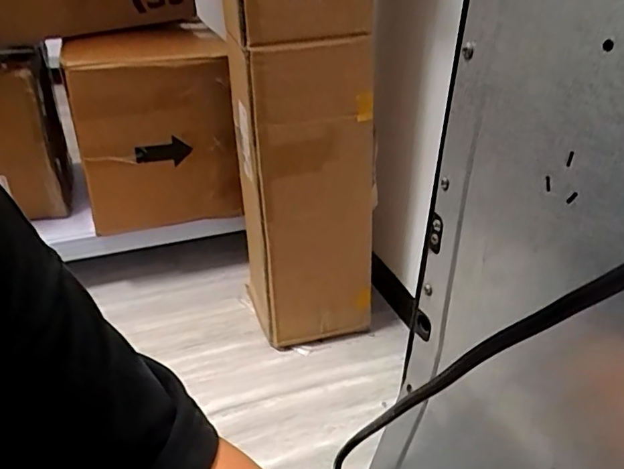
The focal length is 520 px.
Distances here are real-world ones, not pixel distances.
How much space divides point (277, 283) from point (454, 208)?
67.1 centimetres

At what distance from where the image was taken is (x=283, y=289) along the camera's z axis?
3.105 ft

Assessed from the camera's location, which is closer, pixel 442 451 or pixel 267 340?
pixel 442 451

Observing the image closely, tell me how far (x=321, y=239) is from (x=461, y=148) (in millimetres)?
668

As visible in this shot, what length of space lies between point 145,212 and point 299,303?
35.4cm

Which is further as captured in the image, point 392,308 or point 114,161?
point 392,308

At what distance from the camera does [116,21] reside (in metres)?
0.981

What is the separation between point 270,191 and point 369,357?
365mm

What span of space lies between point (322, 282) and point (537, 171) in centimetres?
75.2

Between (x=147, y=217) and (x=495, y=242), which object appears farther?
(x=147, y=217)

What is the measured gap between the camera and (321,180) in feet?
2.782

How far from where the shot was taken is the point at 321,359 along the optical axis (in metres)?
0.966

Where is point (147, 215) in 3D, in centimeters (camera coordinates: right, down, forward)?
(-32.5, -3.8, 103.3)

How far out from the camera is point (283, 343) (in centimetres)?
97.3

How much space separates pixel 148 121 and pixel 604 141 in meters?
0.893

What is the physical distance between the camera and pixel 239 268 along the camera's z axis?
1.163 meters

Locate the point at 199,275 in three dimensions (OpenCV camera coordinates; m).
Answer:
(-0.250, 0.092, 1.166)

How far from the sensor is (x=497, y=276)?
10.64 inches

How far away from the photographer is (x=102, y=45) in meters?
0.928

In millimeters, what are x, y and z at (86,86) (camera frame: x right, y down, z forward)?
(-388, -254, 901)

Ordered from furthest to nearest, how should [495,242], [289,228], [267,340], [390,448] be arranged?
[267,340] → [289,228] → [390,448] → [495,242]

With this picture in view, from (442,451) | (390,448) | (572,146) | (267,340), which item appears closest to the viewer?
(572,146)

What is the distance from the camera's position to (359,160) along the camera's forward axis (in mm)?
857
